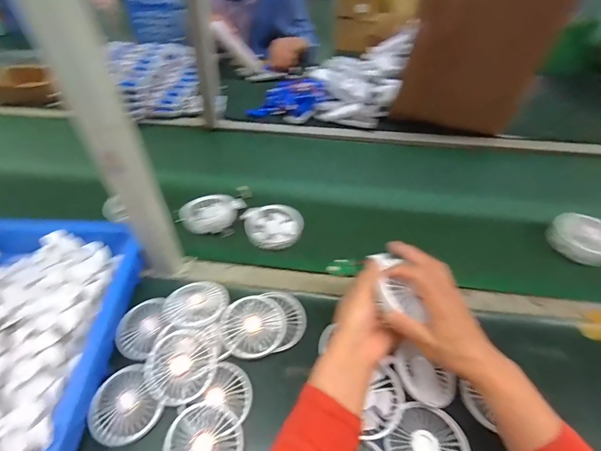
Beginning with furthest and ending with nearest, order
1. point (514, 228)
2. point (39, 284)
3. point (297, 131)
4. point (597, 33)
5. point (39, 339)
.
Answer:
point (597, 33) > point (297, 131) > point (514, 228) > point (39, 284) > point (39, 339)

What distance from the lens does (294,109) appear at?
837 mm

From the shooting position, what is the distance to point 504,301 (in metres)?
0.546

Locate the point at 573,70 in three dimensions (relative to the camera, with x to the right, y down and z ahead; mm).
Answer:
(859, -494, 1159)

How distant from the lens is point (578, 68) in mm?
1139

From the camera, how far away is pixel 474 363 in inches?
14.46

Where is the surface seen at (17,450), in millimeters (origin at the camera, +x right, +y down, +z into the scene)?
(-290, 230, 324)

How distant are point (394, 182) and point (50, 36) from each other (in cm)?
70.7

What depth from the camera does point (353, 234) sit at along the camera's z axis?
67.7 centimetres

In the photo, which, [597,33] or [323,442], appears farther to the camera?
[597,33]

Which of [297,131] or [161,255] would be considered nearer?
[161,255]

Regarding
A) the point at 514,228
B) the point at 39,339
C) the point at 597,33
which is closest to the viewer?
the point at 39,339

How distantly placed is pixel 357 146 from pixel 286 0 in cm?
65.3

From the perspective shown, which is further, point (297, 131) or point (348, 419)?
point (297, 131)

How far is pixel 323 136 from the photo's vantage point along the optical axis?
82.5 cm

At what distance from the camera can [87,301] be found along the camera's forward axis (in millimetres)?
428

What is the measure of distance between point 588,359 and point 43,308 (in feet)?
2.346

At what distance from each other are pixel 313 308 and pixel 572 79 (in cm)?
123.0

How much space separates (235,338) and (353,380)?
0.591ft

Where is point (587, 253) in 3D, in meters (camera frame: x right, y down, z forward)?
(0.450, 0.043, 0.580)

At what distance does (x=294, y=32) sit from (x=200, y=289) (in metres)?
1.033

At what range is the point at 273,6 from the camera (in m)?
1.110

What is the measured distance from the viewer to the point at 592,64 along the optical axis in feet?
3.565
